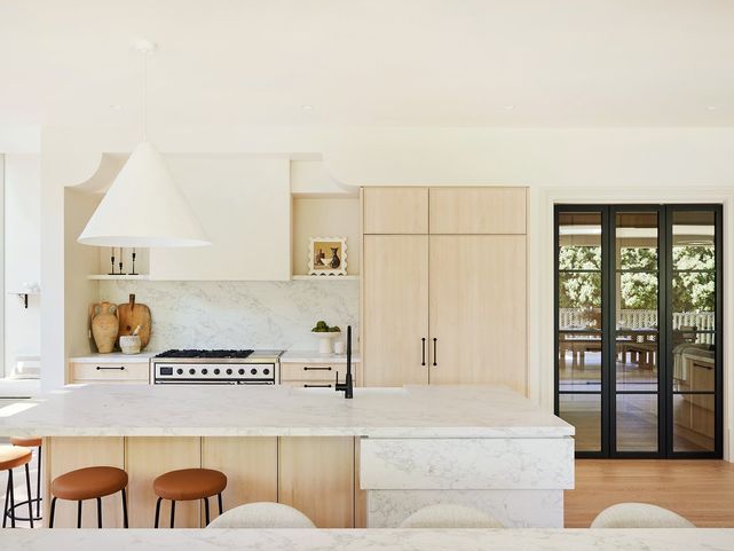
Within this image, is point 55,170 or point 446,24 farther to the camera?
point 55,170

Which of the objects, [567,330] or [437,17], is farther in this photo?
[567,330]

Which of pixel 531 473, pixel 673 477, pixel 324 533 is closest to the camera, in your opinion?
pixel 324 533

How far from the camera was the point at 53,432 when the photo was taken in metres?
2.29

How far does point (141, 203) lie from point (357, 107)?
2.01m

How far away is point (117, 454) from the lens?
2.68 meters

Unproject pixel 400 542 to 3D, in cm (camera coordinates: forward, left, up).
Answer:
(144, -9, -69)

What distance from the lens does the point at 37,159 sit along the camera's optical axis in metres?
5.58

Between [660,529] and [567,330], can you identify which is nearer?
[660,529]

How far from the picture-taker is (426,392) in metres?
3.23

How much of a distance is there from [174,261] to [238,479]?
2.58 m

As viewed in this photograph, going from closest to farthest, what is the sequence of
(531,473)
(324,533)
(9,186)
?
(324,533) < (531,473) < (9,186)

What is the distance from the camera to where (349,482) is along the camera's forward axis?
2.70 metres

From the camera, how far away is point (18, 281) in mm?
5507

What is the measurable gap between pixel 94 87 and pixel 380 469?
299cm

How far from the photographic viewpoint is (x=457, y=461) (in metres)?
2.44

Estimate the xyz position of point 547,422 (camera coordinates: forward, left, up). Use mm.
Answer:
(2534, -814, -661)

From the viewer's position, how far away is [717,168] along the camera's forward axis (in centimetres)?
470

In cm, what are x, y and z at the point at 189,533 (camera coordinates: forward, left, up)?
(148, 48, -70)

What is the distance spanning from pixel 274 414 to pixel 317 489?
45 cm

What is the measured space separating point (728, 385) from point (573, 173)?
7.25 ft

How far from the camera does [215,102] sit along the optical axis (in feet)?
12.7

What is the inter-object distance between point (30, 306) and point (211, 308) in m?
1.96
